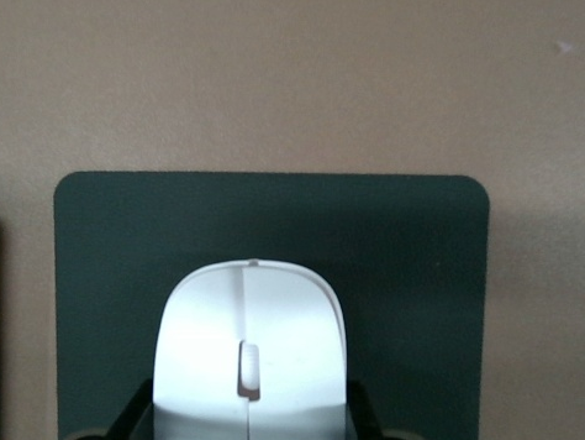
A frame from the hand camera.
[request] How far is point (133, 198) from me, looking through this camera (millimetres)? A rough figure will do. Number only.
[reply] 179
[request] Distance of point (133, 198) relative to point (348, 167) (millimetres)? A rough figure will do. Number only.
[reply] 81
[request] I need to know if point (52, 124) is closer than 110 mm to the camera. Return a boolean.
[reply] false
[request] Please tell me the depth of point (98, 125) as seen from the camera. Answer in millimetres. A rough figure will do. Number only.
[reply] 180
